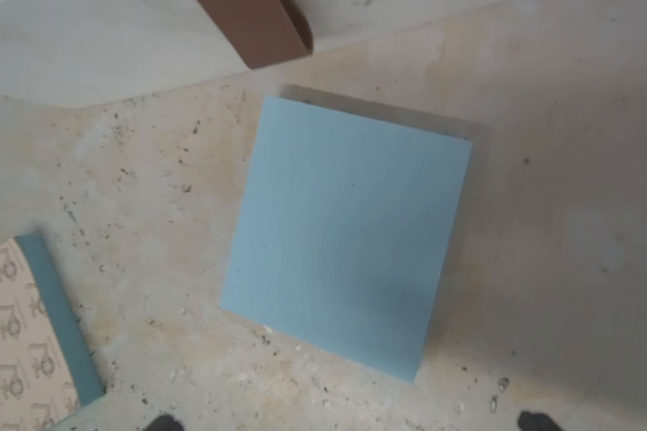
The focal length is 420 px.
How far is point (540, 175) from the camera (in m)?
0.14
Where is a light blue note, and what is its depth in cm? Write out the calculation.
Position in the image: (355, 185)
Edge pixels: (316, 345), (369, 118)
Span in pixels = √((369 − 316)² + (345 − 118)²) = 233 px
Actual span ≈ 7.4 cm
Distance = focal length × actual span / span in pixels = 420 × 7.4 / 233 = 13.3 cm
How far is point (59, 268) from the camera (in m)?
0.19
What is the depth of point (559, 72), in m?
0.14
